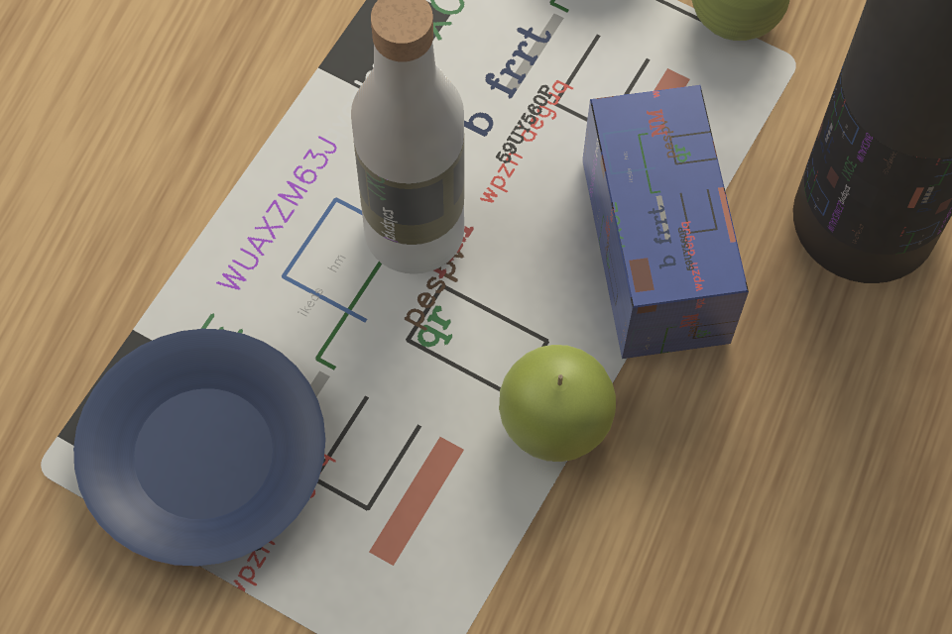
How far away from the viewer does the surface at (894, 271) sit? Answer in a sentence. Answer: The surface at (894, 271) is at a depth of 1064 mm.
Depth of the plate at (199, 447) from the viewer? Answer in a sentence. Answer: From the viewpoint of this photo, the plate at (199, 447) is 1028 mm away.
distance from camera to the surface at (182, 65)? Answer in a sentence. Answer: The distance from the camera to the surface at (182, 65) comes out to 1133 mm.
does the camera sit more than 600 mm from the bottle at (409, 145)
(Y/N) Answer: Y
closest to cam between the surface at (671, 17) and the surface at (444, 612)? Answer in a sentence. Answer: Comparing the surface at (671, 17) with the surface at (444, 612), the nearer to the camera is the surface at (444, 612).
